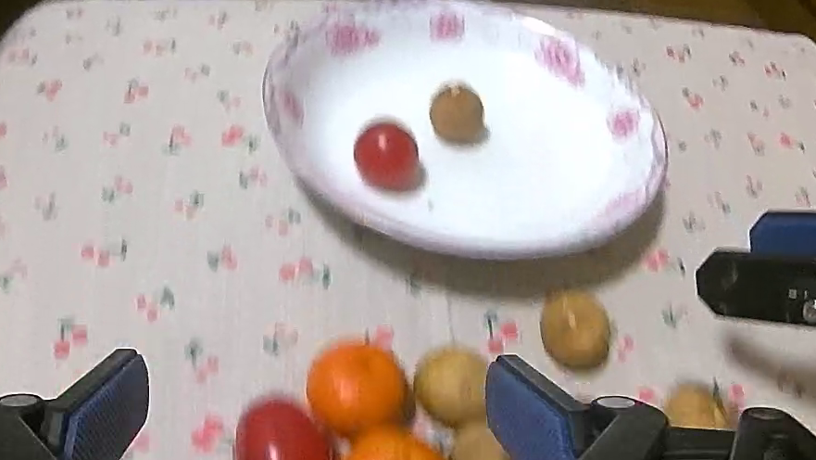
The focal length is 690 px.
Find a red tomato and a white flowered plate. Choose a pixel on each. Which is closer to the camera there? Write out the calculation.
Red tomato: at (284, 455), depth ~ 19.0 cm
White flowered plate: at (567, 166), depth ~ 30.7 cm
Depths: 19.0 < 30.7
Closer: red tomato
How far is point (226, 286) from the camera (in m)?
0.259
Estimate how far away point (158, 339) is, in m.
0.240
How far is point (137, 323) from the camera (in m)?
0.244
